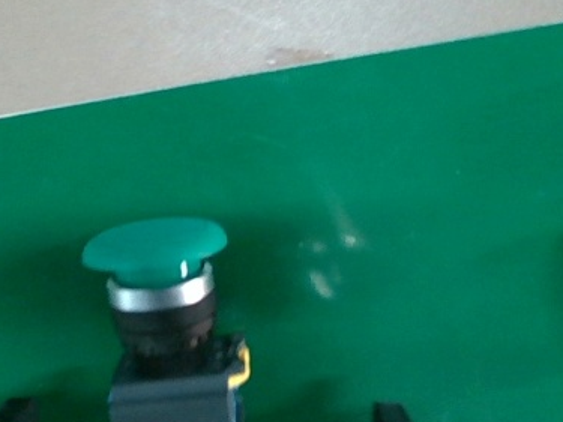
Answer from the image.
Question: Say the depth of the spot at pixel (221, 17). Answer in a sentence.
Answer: From the viewpoint of this photo, the spot at pixel (221, 17) is 0.232 m away.

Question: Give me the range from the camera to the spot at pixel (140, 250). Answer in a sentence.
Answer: Relative to the camera, the spot at pixel (140, 250) sits at a depth of 0.155 m.

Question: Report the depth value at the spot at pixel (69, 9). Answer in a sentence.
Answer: In this image, the depth of the spot at pixel (69, 9) is roughly 0.226 m.

